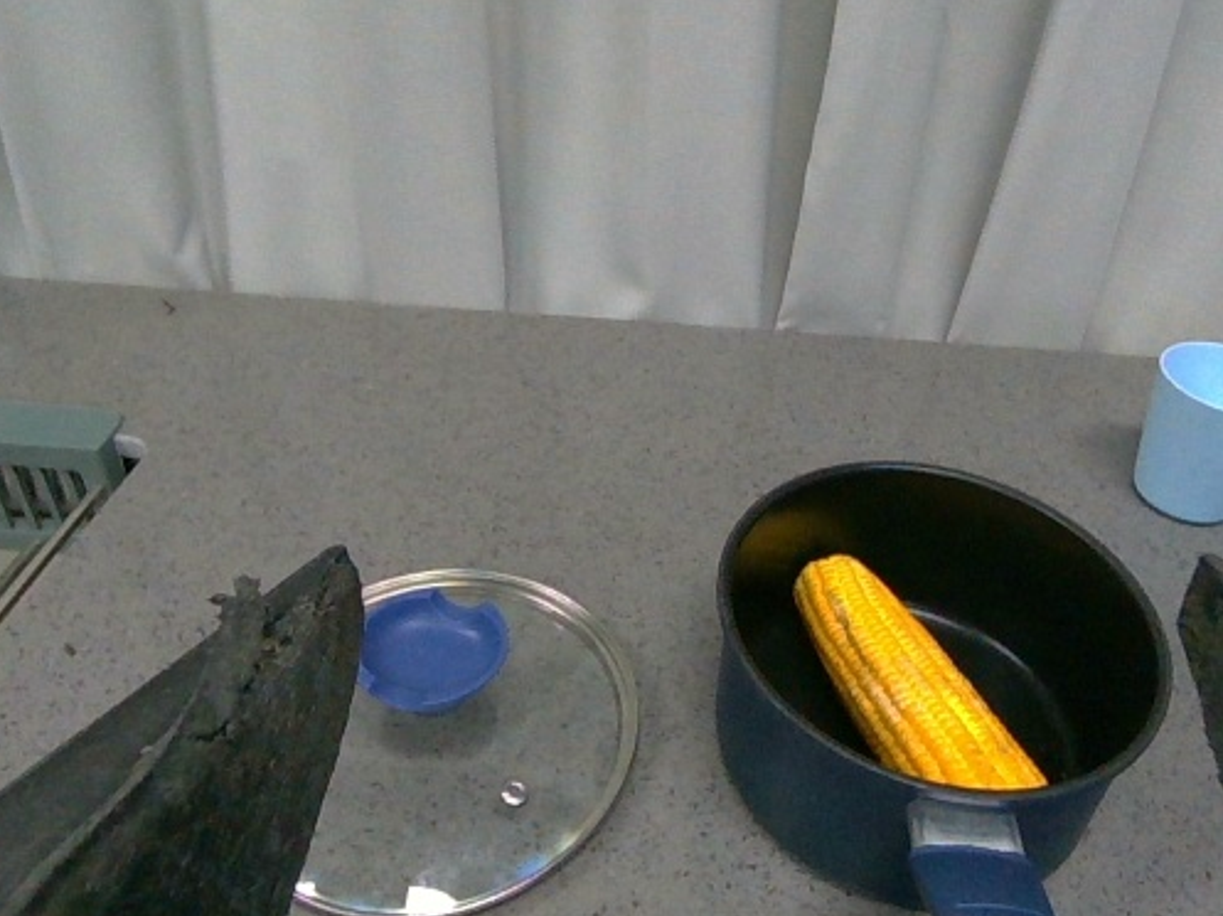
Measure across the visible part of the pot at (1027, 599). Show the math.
Physical size: about 17.9 cm
Edges: (853, 886), (996, 482)
Size in pixels = sqrt((996 - 853)^2 + (886 - 482)^2) = 429 px
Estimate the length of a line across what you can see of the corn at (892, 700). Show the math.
Physical size: about 4.3 cm
Edges: (860, 726), (947, 658)
Size in pixels = sqrt((947 - 860)^2 + (726 - 658)^2) = 110 px
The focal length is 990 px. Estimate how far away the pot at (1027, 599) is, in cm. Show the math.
Distance = focal length * physical size / size in pixels = 990 * 17.9 / 429 = 41.3 cm
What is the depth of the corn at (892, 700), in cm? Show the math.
Distance = focal length * physical size / size in pixels = 990 * 4.3 / 110 = 38.7 cm
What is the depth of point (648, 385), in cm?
64.5
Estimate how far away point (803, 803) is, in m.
0.345
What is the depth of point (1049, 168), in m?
0.628
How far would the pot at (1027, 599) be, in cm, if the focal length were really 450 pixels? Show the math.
Distance = focal length * physical size / size in pixels = 450 * 17.9 / 429 = 18.8 cm
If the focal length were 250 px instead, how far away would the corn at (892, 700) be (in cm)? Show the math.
Distance = focal length * physical size / size in pixels = 250 * 4.3 / 110 = 9.8 cm
